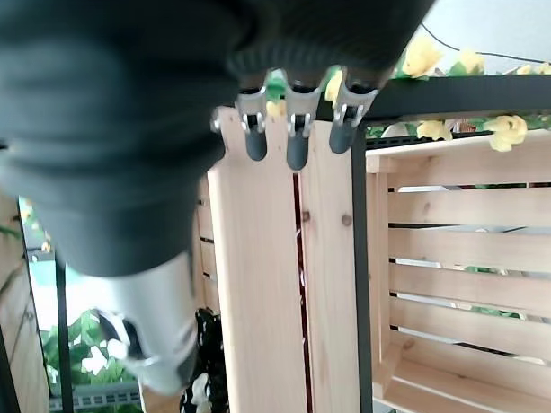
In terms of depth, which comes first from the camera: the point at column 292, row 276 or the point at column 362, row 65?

the point at column 362, row 65

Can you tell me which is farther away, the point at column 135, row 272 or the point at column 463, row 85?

the point at column 463, row 85

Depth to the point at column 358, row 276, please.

about 239 mm

